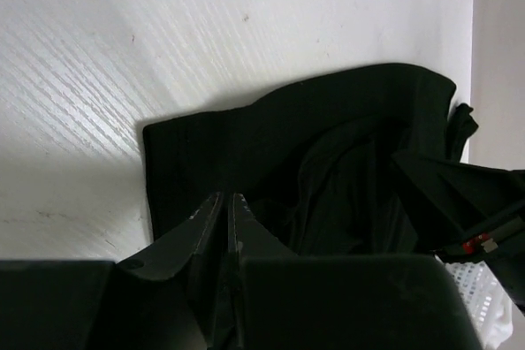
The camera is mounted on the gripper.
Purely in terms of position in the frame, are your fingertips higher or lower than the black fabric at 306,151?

lower

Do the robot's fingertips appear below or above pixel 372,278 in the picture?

above

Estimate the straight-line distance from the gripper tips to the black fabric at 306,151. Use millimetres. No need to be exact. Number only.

96

